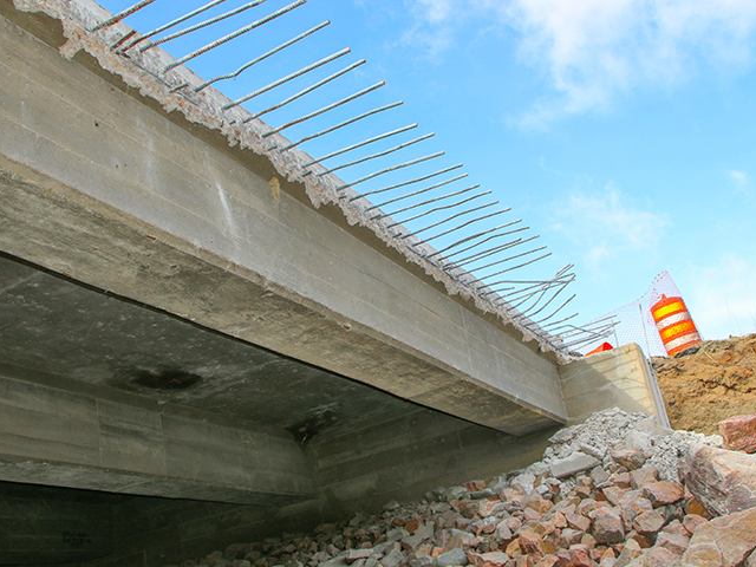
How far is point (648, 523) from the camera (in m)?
5.744
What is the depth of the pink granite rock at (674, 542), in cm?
521.9
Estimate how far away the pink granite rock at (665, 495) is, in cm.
610.7
